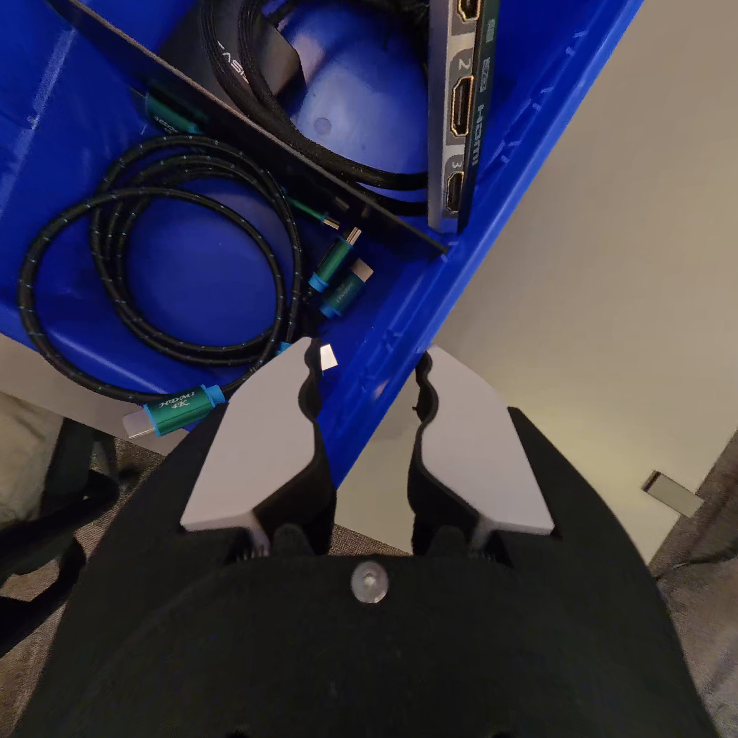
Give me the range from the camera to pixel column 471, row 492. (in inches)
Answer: 2.6 in
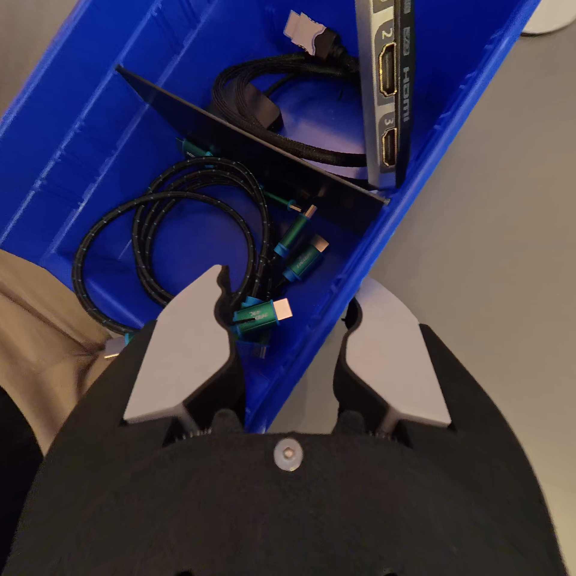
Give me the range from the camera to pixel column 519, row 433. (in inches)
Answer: 6.2 in
